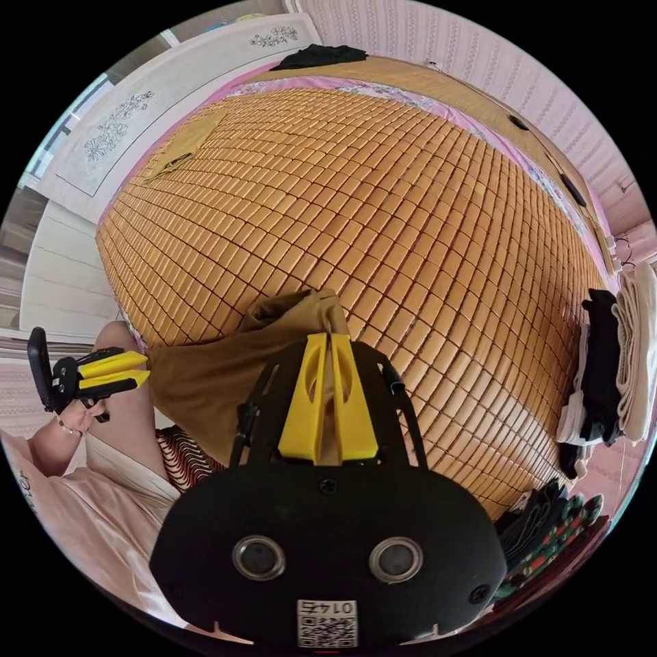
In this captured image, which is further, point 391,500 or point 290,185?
point 290,185

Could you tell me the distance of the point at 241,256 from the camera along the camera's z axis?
0.23 metres

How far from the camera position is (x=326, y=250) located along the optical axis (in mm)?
222

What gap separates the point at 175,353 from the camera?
20.7 centimetres

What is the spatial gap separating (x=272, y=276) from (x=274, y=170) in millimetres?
200

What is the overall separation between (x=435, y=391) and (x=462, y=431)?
0.07 metres

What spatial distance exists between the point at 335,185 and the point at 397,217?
103 millimetres

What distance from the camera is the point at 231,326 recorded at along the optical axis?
0.22m

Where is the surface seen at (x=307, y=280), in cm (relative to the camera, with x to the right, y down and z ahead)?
(-2.6, -6.4, 21.9)

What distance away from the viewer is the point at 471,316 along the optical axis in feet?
0.65

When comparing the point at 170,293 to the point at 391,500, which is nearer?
the point at 391,500

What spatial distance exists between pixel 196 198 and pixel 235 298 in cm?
24.2

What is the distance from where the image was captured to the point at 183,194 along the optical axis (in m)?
0.26

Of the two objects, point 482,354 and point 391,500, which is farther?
point 482,354

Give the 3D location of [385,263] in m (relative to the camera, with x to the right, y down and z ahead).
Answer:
(0.066, -0.085, 0.214)

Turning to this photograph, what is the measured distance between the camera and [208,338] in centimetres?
22.5

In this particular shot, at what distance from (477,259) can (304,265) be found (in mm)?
231

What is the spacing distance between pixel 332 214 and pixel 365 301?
0.419ft

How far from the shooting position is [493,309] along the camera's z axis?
0.20 meters

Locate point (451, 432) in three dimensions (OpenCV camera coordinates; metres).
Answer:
(0.150, 0.119, 0.192)

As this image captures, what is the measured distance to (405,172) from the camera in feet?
0.72
